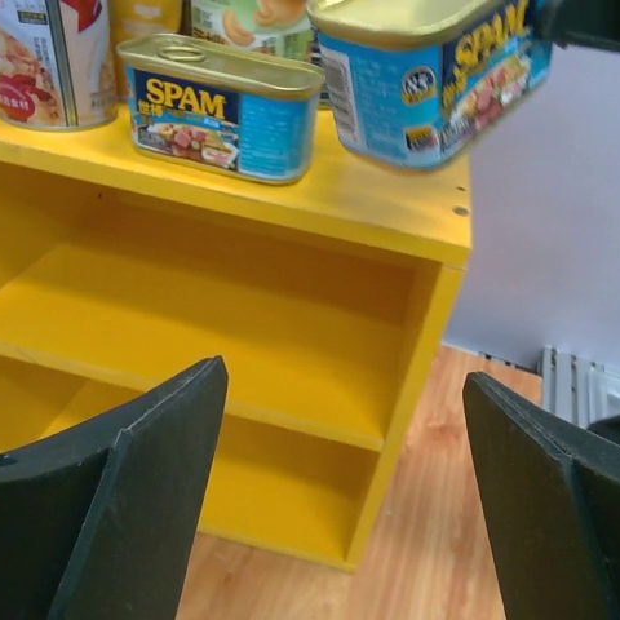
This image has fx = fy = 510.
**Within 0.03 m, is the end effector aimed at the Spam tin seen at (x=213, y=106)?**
No

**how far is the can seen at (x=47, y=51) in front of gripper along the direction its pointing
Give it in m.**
0.177 m

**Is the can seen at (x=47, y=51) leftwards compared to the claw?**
Yes

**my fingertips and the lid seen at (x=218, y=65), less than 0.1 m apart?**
No

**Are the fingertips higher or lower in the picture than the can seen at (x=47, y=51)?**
Lower

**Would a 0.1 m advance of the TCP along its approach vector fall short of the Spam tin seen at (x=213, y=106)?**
Yes

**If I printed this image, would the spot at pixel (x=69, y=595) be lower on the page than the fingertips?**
Yes

